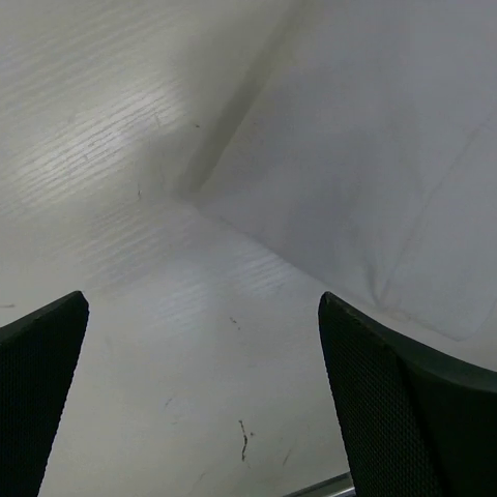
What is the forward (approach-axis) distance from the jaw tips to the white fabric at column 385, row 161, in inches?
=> 4.3
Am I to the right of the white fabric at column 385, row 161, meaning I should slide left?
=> No.
